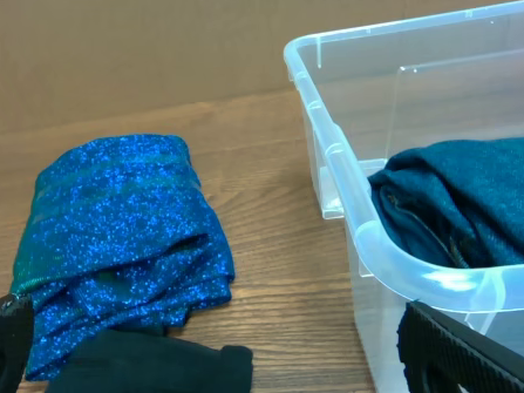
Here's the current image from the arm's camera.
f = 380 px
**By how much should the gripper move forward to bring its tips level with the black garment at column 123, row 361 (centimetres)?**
8.4 cm

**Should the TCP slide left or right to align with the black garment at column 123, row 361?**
Left

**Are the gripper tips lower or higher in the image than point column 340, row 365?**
Higher

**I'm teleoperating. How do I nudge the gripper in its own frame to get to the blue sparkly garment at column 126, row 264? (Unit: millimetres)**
Left: 61 mm / down: 95 mm / forward: 142 mm

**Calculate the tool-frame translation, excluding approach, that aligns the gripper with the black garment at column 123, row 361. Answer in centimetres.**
Left: 5.3 cm / down: 12.1 cm

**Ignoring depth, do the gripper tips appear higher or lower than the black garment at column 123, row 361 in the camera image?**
Higher

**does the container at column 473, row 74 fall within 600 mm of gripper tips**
Yes

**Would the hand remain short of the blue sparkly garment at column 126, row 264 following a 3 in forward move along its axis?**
Yes

